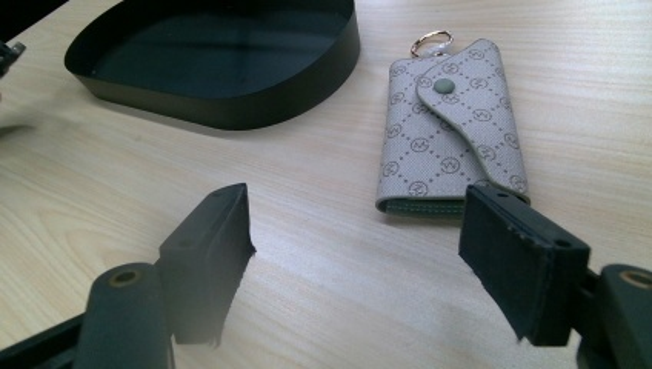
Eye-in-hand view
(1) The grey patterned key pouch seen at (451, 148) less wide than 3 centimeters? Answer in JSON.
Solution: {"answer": false}
